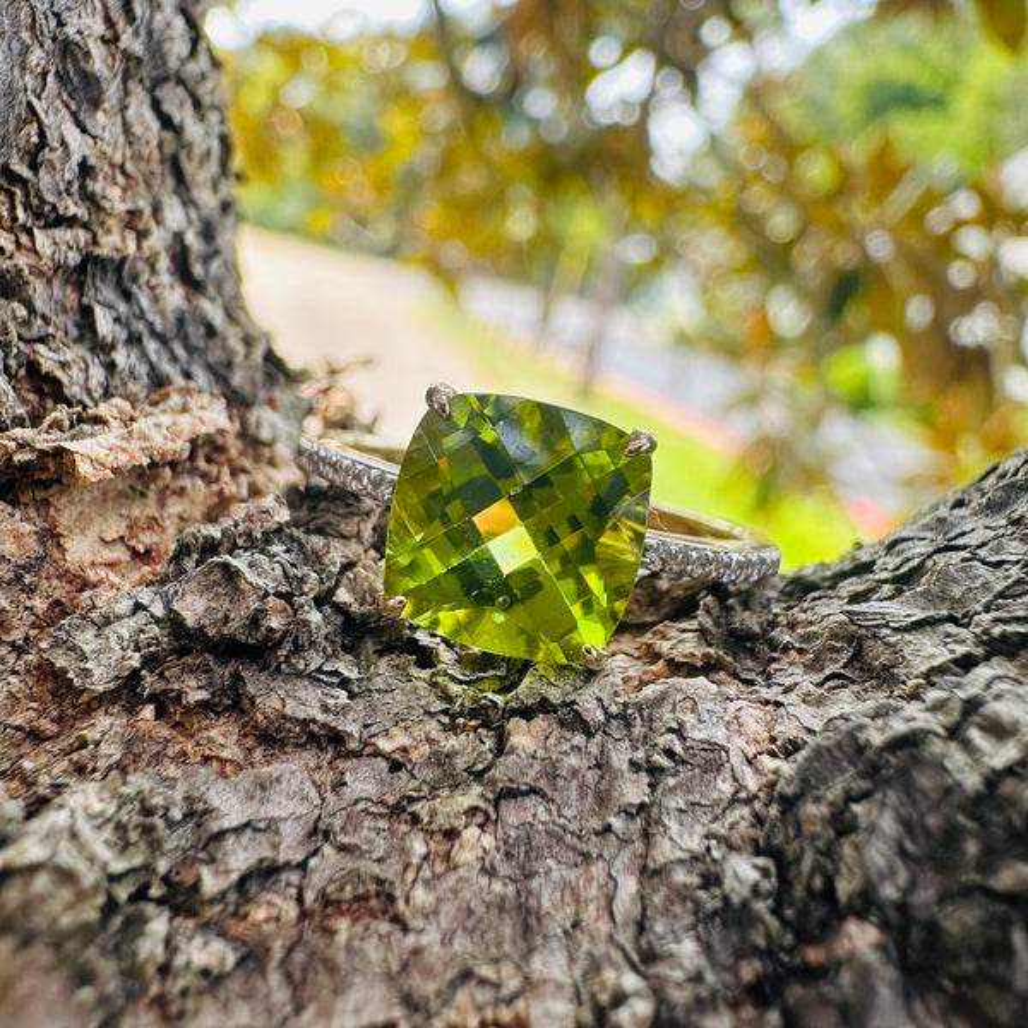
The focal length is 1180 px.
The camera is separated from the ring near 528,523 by 47mm.
